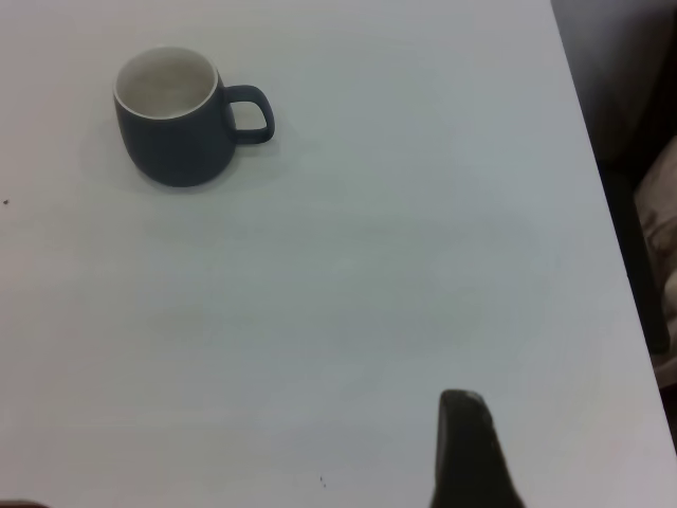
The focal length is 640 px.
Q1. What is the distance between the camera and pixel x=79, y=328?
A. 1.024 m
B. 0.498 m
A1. B

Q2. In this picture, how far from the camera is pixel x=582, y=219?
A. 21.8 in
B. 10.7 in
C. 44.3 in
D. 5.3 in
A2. A

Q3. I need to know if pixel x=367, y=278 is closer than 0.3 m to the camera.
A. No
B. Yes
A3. A

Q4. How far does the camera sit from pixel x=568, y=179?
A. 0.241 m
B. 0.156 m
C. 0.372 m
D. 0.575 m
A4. D

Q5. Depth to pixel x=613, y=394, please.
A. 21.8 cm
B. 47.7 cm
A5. B

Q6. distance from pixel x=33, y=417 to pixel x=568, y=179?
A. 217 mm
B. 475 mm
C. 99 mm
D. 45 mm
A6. B

